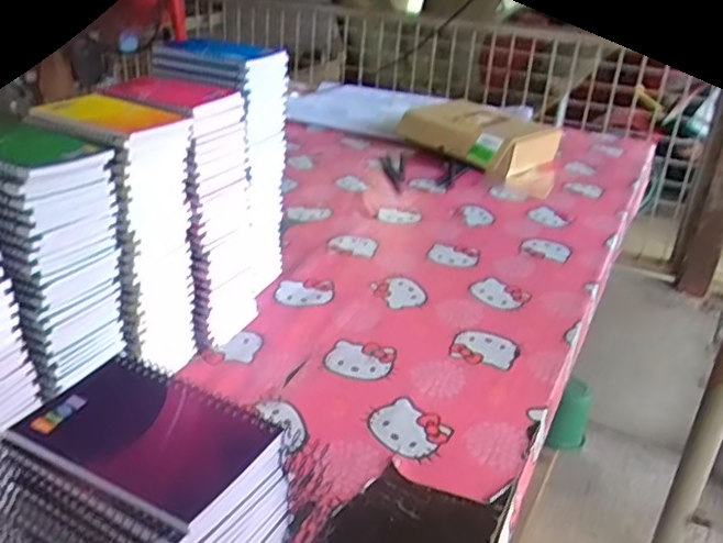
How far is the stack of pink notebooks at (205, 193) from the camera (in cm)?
75.3
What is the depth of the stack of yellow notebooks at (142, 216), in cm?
67.7
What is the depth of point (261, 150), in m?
0.77
